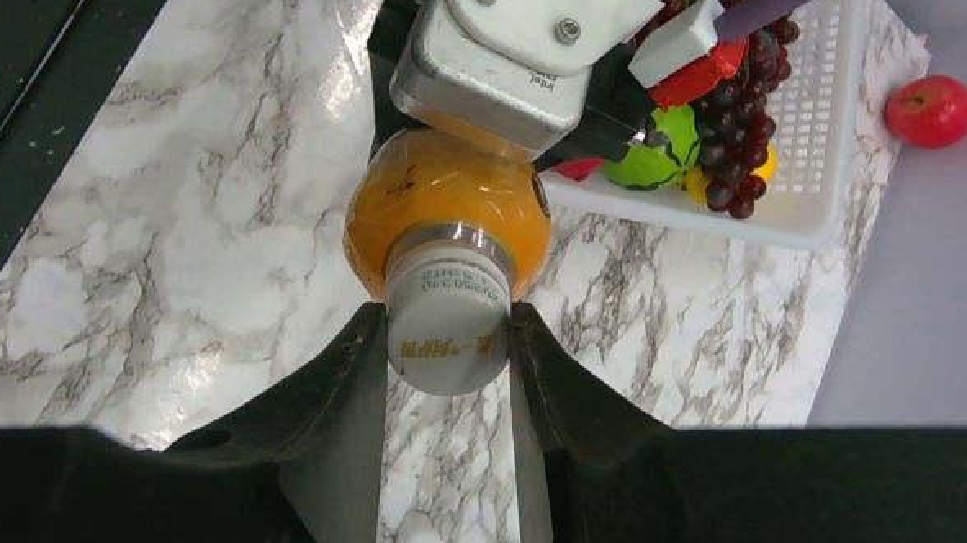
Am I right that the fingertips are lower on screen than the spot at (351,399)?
no

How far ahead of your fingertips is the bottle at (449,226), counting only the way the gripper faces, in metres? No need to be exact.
approximately 0.02 m

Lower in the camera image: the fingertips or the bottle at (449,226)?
the fingertips

